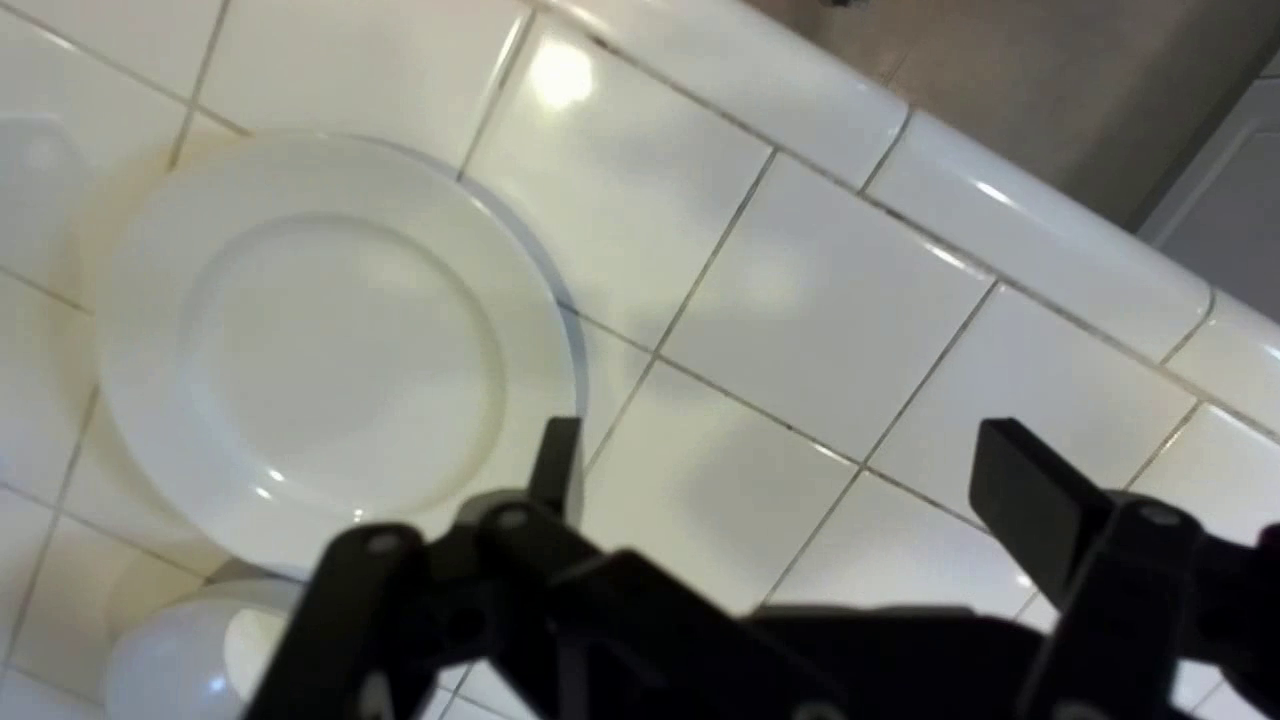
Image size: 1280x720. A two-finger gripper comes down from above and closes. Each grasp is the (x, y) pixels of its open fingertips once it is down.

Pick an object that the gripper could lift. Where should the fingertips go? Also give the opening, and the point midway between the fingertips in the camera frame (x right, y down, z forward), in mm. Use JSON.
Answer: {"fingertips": [[179, 572], [222, 614]], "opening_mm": 31, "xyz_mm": [-227, 119, 378]}

